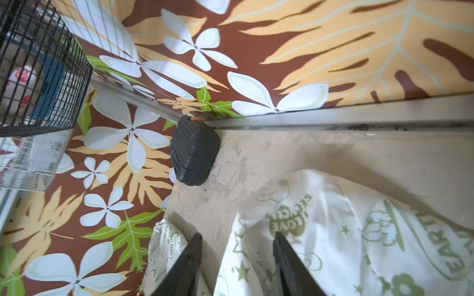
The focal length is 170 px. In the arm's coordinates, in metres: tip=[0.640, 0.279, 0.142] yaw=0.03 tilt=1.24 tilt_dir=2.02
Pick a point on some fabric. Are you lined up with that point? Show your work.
Fabric: at (369, 246)
Spot straight below the gripper: (315, 250)
Error right in the image ≈ 0.034 m
Error up in the image ≈ 0.002 m
Image right, in the arm's axes = (cos(yaw), sin(yaw)) = (cos(0.03), sin(0.03)) = (1.000, 0.030)
Image up, in the arm's axes = (-sin(yaw), cos(yaw)) = (-0.030, 1.000)
Move = error right × image right + error up × image up = 0.034 × (1.000, 0.030) + 0.002 × (-0.030, 1.000) = (0.034, 0.003) m
New position = tip + move = (0.640, 0.279) + (0.034, 0.003) = (0.674, 0.282) m
Distance to move = √(0.034² + 0.003²) = 0.034 m
Lined up (within 0.02 m)? 0.034 ≥ 0.02, so no
